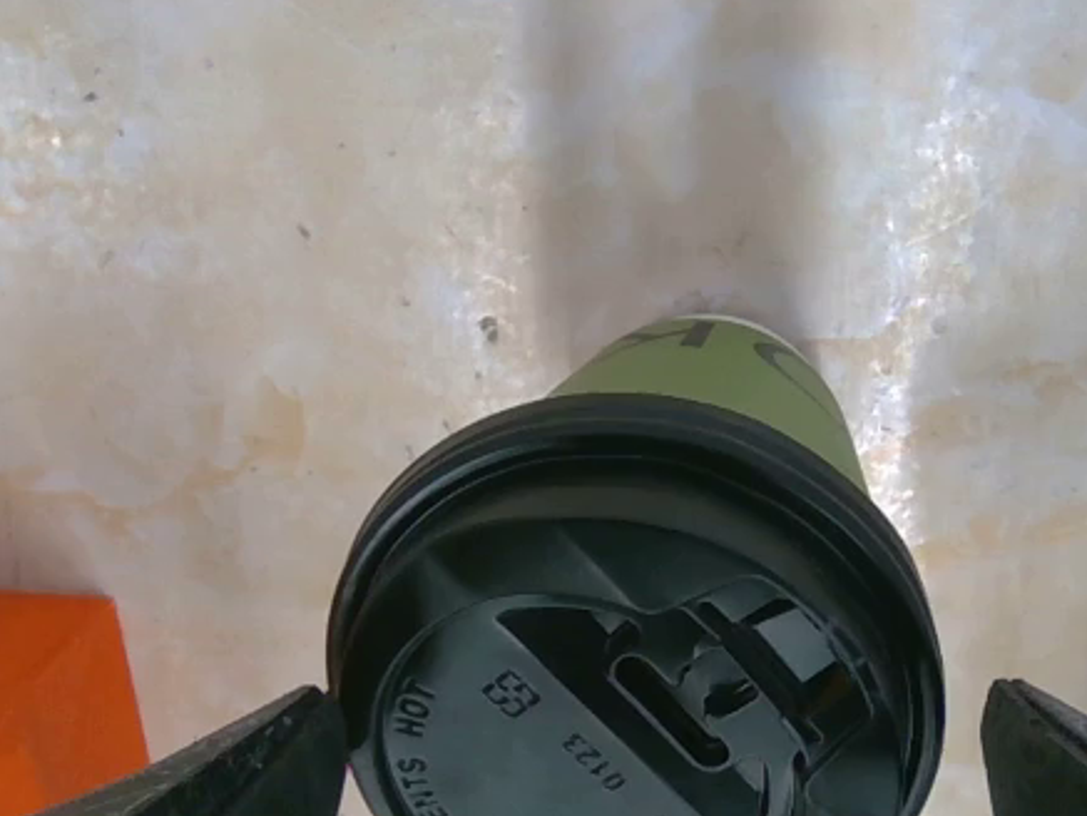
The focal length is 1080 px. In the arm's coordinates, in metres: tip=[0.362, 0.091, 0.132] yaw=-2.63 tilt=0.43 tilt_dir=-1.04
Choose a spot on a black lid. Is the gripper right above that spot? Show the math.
Black lid: pixel (635, 658)
Going straight down, the gripper lands at: (663, 700)
Offset right in the image: about -0.003 m
Offset up in the image: about 0.015 m
Image right, in the arm's axes = (cos(yaw), sin(yaw)) = (cos(-2.63), sin(-2.63)) = (-0.872, -0.490)
Image up, in the arm's axes = (-sin(yaw), cos(yaw)) = (0.490, -0.872)
Move = offset right * image right + offset up * image up = -0.003 * (-0.872, -0.490) + 0.015 * (0.490, -0.872) = (0.010, -0.012) m
New position = tip + move = (0.362, 0.091) + (0.010, -0.012) = (0.372, 0.079) m
Distance to move = sqrt(0.010^2 + (-0.012)^2) = 0.016 m
Lined up (within 0.02 m)? 0.016 < 0.02, so yes
